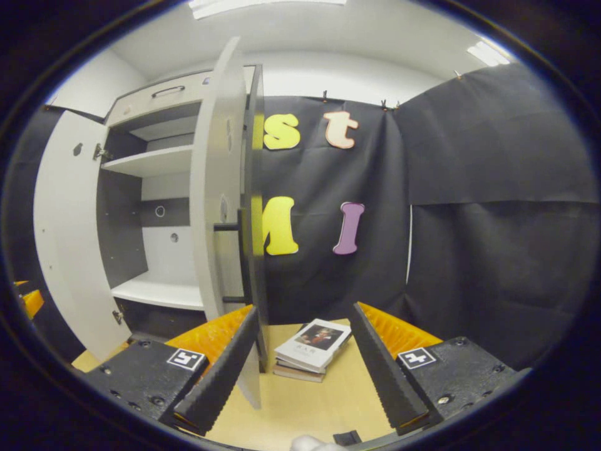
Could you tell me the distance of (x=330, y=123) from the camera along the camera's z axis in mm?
956

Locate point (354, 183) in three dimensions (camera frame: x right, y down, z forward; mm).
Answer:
(273, -243, 970)

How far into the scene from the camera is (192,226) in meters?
0.175

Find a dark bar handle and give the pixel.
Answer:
[245,263]

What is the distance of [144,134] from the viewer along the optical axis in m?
0.510

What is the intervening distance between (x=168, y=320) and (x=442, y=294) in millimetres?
1227

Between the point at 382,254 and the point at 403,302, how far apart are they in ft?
1.325

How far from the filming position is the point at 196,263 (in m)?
0.179

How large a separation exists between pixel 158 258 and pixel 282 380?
0.687 m

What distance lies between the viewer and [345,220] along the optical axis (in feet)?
3.225

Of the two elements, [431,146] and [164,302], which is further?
[431,146]

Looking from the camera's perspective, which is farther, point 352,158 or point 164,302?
point 352,158

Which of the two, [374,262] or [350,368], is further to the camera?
[374,262]

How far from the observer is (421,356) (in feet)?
0.196

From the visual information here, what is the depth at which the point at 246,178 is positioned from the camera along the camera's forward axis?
390 millimetres

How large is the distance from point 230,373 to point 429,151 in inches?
43.51

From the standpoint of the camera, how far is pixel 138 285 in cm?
46.8

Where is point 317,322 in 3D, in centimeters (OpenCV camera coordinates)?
(6.7, 42.6, 69.0)
